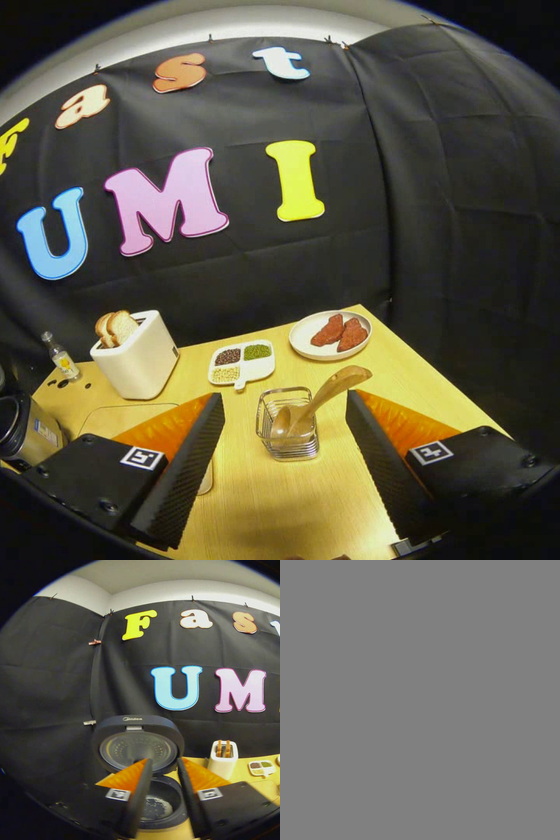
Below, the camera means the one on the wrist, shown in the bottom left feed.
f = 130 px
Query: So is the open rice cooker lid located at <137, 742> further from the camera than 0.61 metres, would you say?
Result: no
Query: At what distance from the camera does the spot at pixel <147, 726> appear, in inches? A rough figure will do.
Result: 9 inches
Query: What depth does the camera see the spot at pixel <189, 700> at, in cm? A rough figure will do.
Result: 71 centimetres
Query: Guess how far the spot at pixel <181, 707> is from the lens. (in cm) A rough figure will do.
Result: 73 centimetres
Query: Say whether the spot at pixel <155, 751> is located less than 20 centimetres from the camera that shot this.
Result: no
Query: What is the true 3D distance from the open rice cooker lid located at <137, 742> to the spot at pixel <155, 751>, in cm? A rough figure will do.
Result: 6 centimetres
